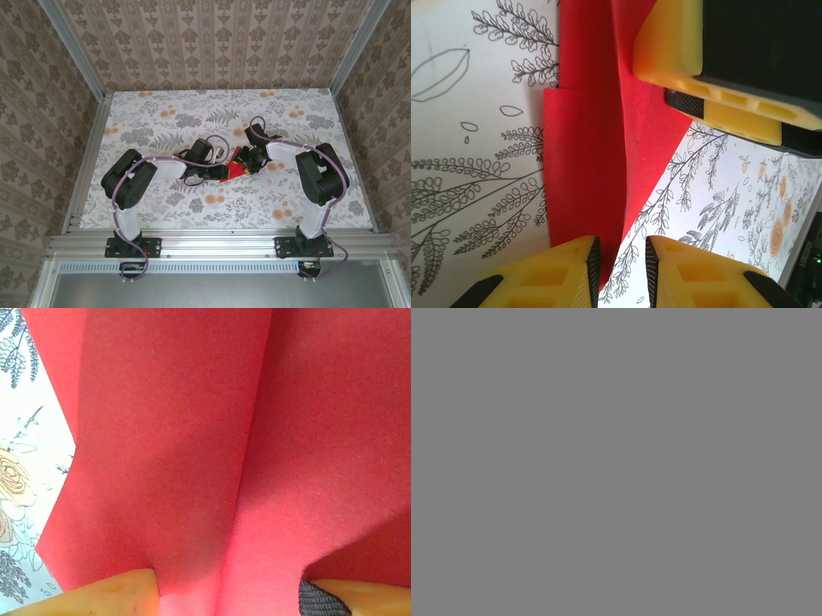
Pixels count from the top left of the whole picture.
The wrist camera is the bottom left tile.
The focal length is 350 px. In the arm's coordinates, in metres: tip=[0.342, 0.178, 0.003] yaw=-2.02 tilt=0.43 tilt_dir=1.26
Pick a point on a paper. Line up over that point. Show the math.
Paper: pixel (262, 414)
Where the gripper would land: (245, 577)
Gap right in the picture ≈ 0.003 m
Gap up in the picture ≈ 0.048 m
Picture right, in the arm's axes = (cos(yaw), sin(yaw)) = (cos(-2.02), sin(-2.02)) = (-0.434, -0.901)
Picture up, in the arm's axes = (-sin(yaw), cos(yaw)) = (0.901, -0.434)
Move = gap right × picture right + gap up × picture up = 0.003 × (-0.434, -0.901) + 0.048 × (0.901, -0.434) = (0.042, -0.024) m
Target = tip + move = (0.342, 0.178) + (0.042, -0.024) = (0.384, 0.154) m
Length of the move = √(0.042² + (-0.024)²) = 0.048 m
Lined up before moving (within 0.02 m)? 0.048 ≥ 0.02, so no
